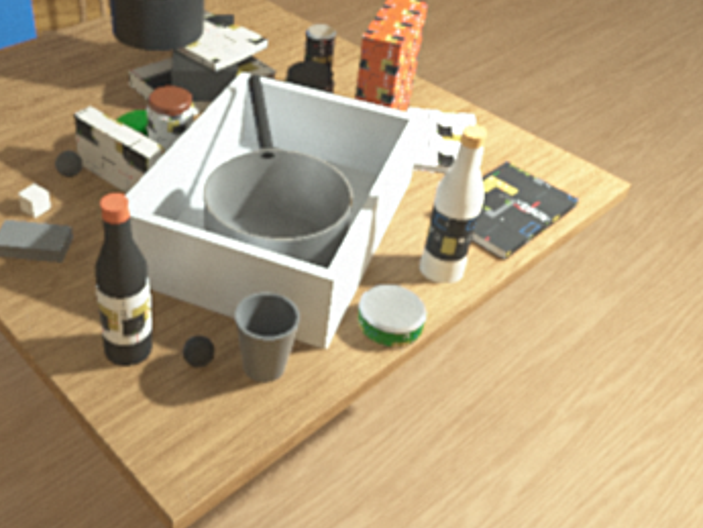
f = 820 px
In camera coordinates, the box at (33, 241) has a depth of 109 centimeters.
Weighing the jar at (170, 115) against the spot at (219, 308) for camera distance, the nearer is the spot at (219, 308).
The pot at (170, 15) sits 132 centimeters from the camera.
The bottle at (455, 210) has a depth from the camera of 107 centimeters.
